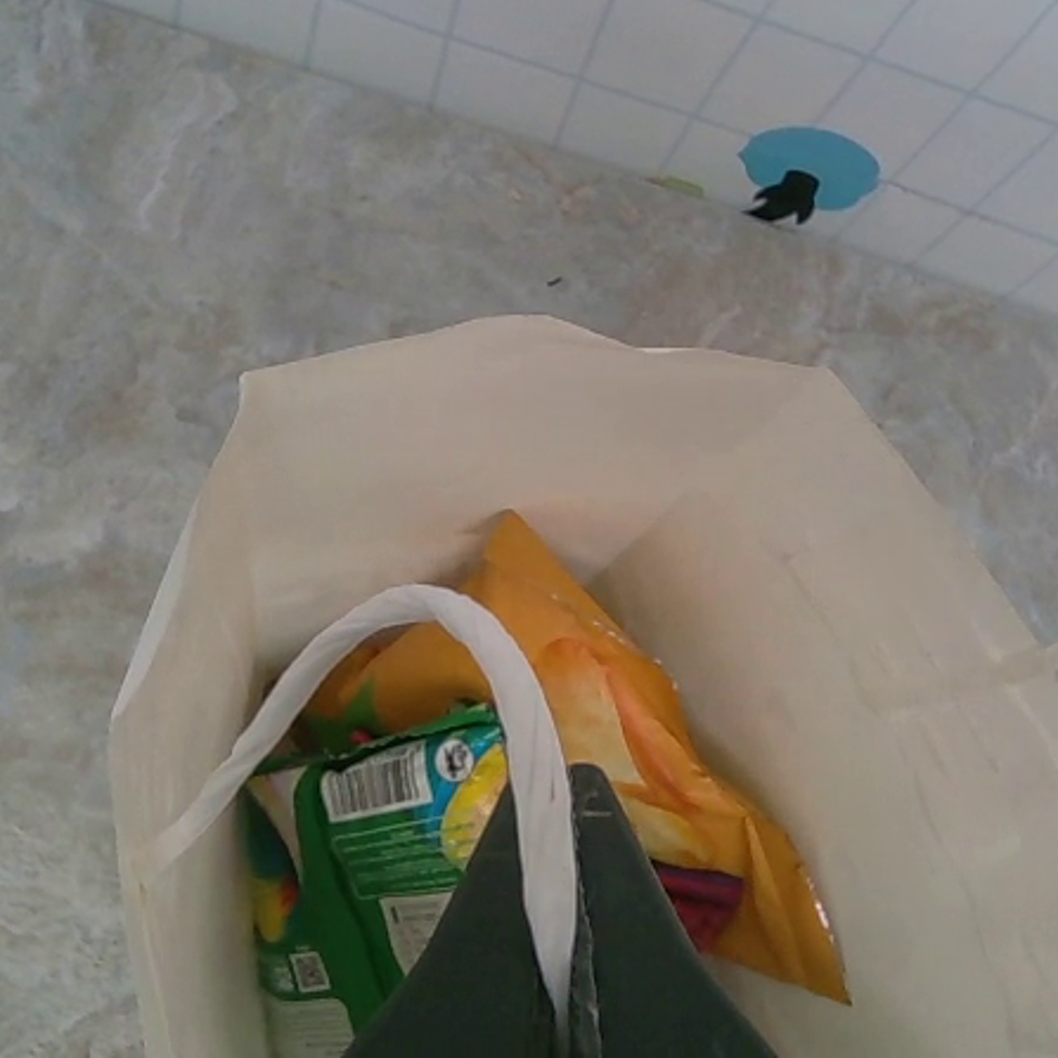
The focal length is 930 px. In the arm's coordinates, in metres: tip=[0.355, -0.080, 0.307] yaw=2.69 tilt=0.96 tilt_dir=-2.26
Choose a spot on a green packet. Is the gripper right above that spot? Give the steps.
Green packet: at (358, 857)
Spot straight below the gripper: (331, 890)
Error right in the picture: about 0.006 m
Error up in the picture: about 0.008 m
Picture right, in the arm's axes = (cos(yaw), sin(yaw)) = (cos(2.69), sin(2.69)) = (-0.900, 0.436)
Picture up, in the arm's axes = (-sin(yaw), cos(yaw)) = (-0.436, -0.900)
Move = error right * picture right + error up * picture up = 0.006 * (-0.900, 0.436) + 0.008 * (-0.436, -0.900) = (-0.009, -0.005) m
Target = tip + move = (0.355, -0.080) + (-0.009, -0.005) = (0.346, -0.085) m
Length of the move = sqrt((-0.009)^2 + (-0.005)^2) = 0.010 m
Lined up (within 0.02 m)? 0.010 < 0.02, so yes
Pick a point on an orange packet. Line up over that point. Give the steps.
Orange packet: at (618, 739)
Spot straight below the gripper: (331, 890)
Error right in the picture: about 0.064 m
Error up in the picture: about 0.035 m
Picture right, in the arm's axes = (cos(yaw), sin(yaw)) = (cos(2.69), sin(2.69)) = (-0.900, 0.436)
Picture up, in the arm's axes = (-sin(yaw), cos(yaw)) = (-0.436, -0.900)
Move = error right * picture right + error up * picture up = 0.064 * (-0.900, 0.436) + 0.035 * (-0.436, -0.900) = (-0.073, -0.004) m
Target = tip + move = (0.355, -0.080) + (-0.073, -0.004) = (0.282, -0.084) m
Length of the move = sqrt((-0.073)^2 + (-0.004)^2) = 0.073 m
Already lined up (within 0.02 m)? 0.073 >= 0.02, so no
